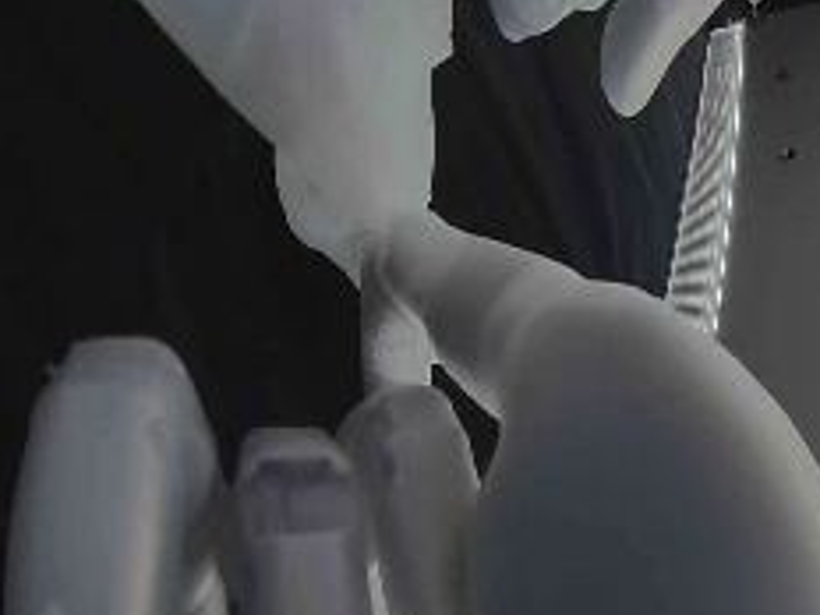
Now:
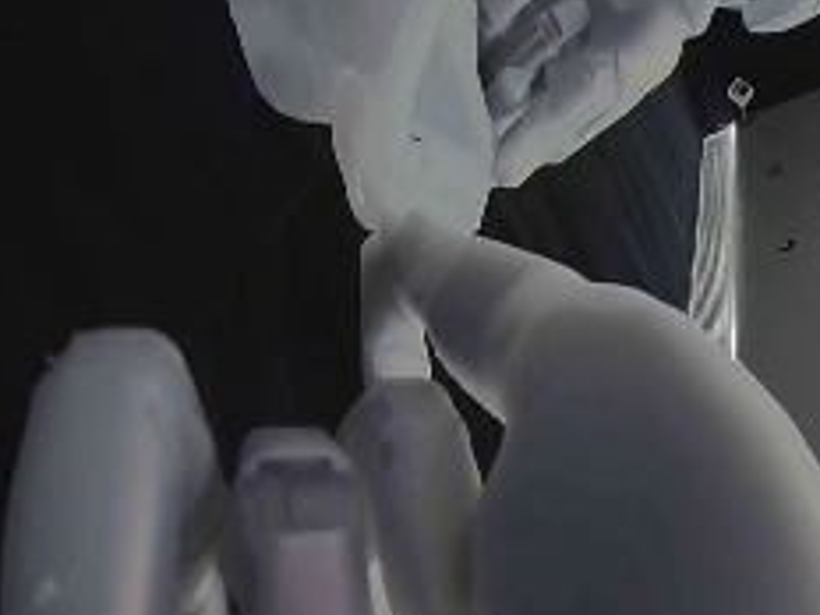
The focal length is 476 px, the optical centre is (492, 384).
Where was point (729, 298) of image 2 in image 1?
[724, 204]
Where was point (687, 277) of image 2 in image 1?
[682, 173]
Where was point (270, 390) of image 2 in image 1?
[237, 280]
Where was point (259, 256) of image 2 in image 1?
[226, 136]
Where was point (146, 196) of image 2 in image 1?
[102, 78]
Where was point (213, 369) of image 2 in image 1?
[176, 261]
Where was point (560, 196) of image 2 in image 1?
[556, 78]
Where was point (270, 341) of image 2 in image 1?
[237, 227]
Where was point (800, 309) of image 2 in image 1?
[796, 224]
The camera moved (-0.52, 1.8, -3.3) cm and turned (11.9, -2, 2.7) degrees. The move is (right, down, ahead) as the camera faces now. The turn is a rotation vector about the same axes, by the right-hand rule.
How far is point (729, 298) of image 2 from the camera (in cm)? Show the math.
In image 1: (724, 204)
Lens distortion: too large to triangulate
Estimated depth ≈ 194.6 cm
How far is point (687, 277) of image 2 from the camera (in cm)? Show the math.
In image 1: (682, 173)
Lens distortion: too large to triangulate
Estimated depth ≈ 203.9 cm
